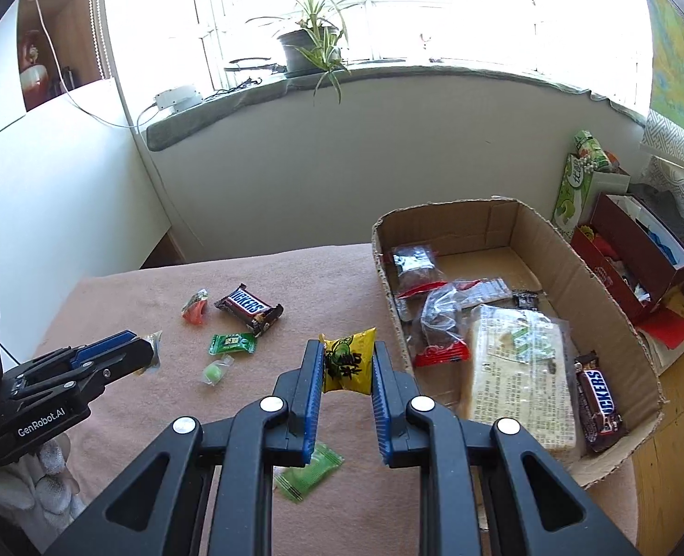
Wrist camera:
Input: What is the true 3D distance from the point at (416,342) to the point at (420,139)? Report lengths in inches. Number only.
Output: 21.3
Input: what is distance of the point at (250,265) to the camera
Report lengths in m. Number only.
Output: 0.341
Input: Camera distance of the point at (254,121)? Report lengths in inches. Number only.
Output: 22.1
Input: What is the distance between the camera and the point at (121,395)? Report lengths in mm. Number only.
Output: 217
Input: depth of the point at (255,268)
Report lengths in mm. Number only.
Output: 334
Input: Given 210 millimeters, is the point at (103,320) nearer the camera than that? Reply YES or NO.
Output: NO.
